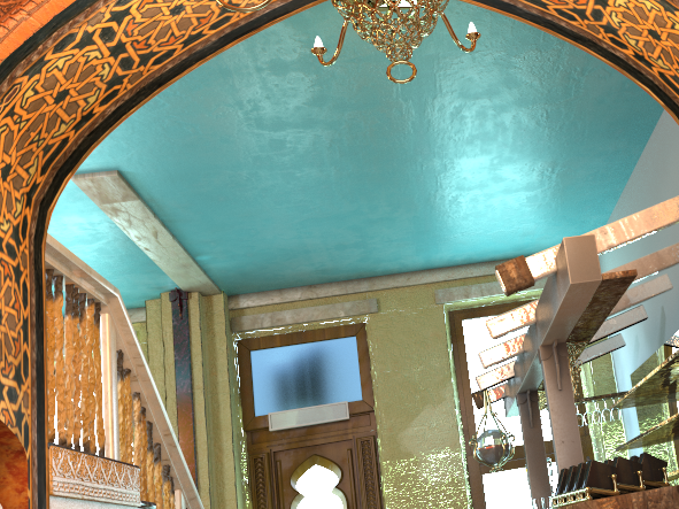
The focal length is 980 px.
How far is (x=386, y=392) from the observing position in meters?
11.9

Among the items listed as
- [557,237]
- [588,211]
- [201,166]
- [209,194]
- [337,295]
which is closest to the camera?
[201,166]

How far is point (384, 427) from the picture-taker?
38.6 feet

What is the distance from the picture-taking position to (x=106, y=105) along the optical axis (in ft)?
18.4

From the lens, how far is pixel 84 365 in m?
6.40

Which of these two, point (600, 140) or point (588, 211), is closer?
point (600, 140)

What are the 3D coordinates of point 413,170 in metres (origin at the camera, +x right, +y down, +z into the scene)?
(0.66, -0.76, 9.00)

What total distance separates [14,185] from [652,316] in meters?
6.24

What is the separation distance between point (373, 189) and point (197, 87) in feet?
8.43

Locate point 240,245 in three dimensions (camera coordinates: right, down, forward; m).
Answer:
(-0.95, -0.09, 10.57)

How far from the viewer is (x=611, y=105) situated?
795 centimetres

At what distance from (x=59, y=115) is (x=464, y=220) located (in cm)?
581

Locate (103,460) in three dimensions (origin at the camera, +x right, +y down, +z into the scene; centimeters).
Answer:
(-127, 118, 610)

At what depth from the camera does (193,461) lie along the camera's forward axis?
11306 millimetres

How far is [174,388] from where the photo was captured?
11.6 m

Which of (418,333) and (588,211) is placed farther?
(418,333)

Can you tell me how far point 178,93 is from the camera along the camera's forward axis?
7256 mm

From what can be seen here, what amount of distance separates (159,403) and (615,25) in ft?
13.9

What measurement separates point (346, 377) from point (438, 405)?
1.18 metres

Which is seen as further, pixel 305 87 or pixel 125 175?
pixel 125 175

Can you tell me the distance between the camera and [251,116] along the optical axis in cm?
768

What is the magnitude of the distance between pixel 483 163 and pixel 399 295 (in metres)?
3.55

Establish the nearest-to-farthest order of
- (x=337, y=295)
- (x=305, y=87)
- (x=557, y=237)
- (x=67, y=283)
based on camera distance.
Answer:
(x=67, y=283), (x=305, y=87), (x=557, y=237), (x=337, y=295)
